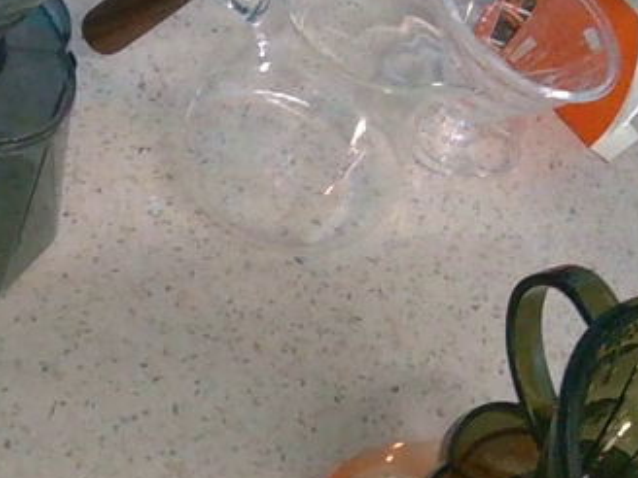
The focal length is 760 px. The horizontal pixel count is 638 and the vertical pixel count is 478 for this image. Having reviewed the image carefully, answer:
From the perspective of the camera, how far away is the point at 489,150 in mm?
457

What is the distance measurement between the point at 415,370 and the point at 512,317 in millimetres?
143

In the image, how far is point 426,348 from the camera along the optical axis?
369mm

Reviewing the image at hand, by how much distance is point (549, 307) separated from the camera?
0.415m

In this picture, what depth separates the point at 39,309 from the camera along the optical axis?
29.8 cm

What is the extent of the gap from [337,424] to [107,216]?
0.136 meters

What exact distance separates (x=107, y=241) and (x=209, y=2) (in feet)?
0.554

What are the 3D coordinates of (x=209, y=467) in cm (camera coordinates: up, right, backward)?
(-9.1, -4.4, -29.6)

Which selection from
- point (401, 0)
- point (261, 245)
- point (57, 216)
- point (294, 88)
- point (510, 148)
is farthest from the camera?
point (401, 0)

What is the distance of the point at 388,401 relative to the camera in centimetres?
34.6

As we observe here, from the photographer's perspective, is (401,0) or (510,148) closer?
(510,148)

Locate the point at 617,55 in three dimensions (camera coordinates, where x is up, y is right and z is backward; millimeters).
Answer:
(96, 155, -410)

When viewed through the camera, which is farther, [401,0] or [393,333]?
[401,0]

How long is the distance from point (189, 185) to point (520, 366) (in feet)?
0.624

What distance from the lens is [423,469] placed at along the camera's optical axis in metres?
0.331

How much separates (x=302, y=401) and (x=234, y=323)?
45mm

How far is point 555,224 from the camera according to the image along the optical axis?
0.450 m

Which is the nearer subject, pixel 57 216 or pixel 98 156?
pixel 57 216

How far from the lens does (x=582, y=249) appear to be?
0.449 meters

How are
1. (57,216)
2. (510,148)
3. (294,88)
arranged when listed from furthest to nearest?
(510,148), (294,88), (57,216)

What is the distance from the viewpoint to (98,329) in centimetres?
30.5

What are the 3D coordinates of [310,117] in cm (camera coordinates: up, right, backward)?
(6.6, -0.5, -41.3)

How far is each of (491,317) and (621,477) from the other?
178mm
